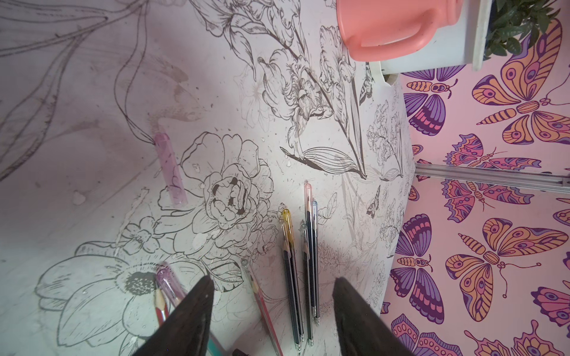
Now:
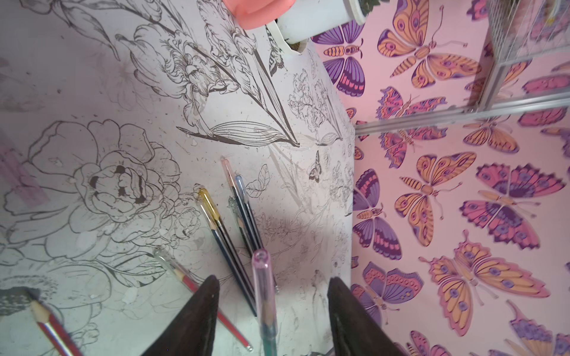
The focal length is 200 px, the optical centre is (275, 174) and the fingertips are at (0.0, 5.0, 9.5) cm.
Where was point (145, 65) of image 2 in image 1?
[271, 86]
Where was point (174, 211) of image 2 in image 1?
[261, 226]
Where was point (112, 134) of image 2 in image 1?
[236, 148]
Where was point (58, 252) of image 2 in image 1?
[180, 247]
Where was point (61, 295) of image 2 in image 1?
[174, 286]
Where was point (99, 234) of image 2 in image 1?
[208, 237]
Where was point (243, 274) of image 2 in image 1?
[297, 298]
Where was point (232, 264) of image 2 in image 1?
[291, 286]
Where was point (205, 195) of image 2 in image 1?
[287, 216]
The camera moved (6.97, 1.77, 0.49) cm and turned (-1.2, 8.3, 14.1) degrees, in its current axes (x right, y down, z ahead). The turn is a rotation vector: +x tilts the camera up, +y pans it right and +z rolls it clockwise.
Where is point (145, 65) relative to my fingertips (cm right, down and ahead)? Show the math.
Same point in image 1: (271, 86)
Lens distortion: small
Without the rotation = (271, 86) rotated by (1.2, -8.3, -14.1) degrees = (219, 86)
Parallax in x = 219 - 145 = 74 px
Pixels from centre = 219 - 275 = -56 px
Depth = (focal length * move right - pixels from centre * move ahead) / parallax = (200 * 6.97 - (-56) * 0.49) / 74 = (1394 - (-27.44)) / 74 = 1421.44 / 74 = 19.2 cm
Right of the camera ≈ -12.5 cm
Down from the camera ≈ -9.9 cm
Offset = (right, down, depth) - fingertips = (-12.5, -9.9, 19.2) - (0.0, 5.0, 9.5) = (-12.5, -14.9, 9.7) cm
Between the fingers? no
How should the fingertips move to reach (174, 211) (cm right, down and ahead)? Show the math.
Same point in image 1: (261, 226)
Lens distortion: small
Without the rotation = (261, 226) rotated by (1.2, -8.3, -14.1) degrees = (245, 228)
Parallax in x = 245 - 174 = 71 px
Pixels from centre = 245 - 275 = -30 px
Depth = (focal length * move right - pixels from centre * move ahead) / parallax = (200 * 6.97 - (-30) * 0.49) / 71 = (1394 - (-14.7)) / 71 = 1408.7 / 71 = 19.8 cm
Right of the camera ≈ -10.0 cm
Down from the camera ≈ 3.4 cm
Offset = (right, down, depth) - fingertips = (-10.0, 3.4, 19.8) - (0.0, 5.0, 9.5) = (-10.0, -1.6, 10.3) cm
Between the fingers? no
